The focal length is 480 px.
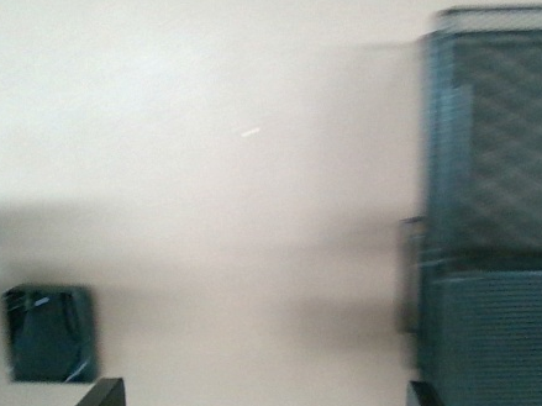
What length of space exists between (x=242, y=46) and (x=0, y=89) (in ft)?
0.654

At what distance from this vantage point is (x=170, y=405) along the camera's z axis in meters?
0.409

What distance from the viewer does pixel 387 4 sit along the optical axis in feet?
1.131

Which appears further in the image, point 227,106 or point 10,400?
point 10,400

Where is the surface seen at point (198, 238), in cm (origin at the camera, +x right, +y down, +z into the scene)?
(-5.8, 2.9, 38.7)

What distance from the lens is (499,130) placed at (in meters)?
0.339

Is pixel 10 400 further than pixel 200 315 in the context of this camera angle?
Yes

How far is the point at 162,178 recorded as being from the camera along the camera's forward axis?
386 millimetres

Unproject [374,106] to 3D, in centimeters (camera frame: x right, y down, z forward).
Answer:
(7.7, -7.2, 35.4)

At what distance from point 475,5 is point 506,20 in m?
0.025

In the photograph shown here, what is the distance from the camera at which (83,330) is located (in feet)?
1.311

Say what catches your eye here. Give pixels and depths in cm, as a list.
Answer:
- black phone (50, 332): 40.3 cm

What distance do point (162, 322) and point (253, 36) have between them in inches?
9.47

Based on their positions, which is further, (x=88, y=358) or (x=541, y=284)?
(x=88, y=358)

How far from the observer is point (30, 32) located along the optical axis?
0.388 metres

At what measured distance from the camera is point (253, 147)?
1.220ft

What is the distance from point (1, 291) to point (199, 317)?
0.175 metres

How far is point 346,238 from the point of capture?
36.9cm
